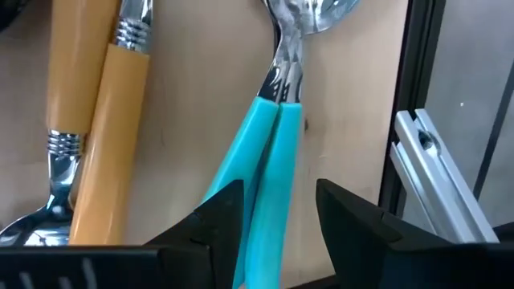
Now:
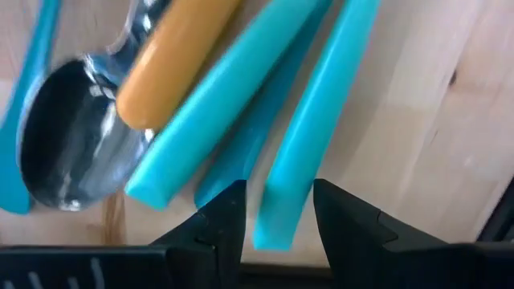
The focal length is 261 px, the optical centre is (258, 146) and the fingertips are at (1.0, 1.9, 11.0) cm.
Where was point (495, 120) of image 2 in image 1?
[350, 146]
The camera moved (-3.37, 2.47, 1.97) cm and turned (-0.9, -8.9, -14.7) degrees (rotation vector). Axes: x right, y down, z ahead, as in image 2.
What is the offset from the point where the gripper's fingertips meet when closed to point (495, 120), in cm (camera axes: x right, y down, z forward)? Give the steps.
Same point in image 1: (350, 146)
Lens distortion: small
Without the rotation = (350, 146) rotated by (0.9, 8.9, 14.7) degrees = (395, 172)
Disparity in x = 395 - 495 = -100 px
Pixels from centre = 395 - 258 = 137 px
Depth = (focal length · move right - pixels from centre · move ahead) / disparity = (261 · (-3.37) - 137 · 1.97) / (-100) = (-879.57 - 269.89) / (-100) = -1149.46 / (-100) = 11.5 cm
Right of the camera ≈ 10.6 cm
Down from the camera ≈ -1.1 cm
From the fingertips = (right, down, depth) - fingertips = (10.6, -1.1, 11.5) - (1.0, 1.9, 11.0) = (9.6, -3.0, 0.5) cm
Is that point where the fingertips would close? no
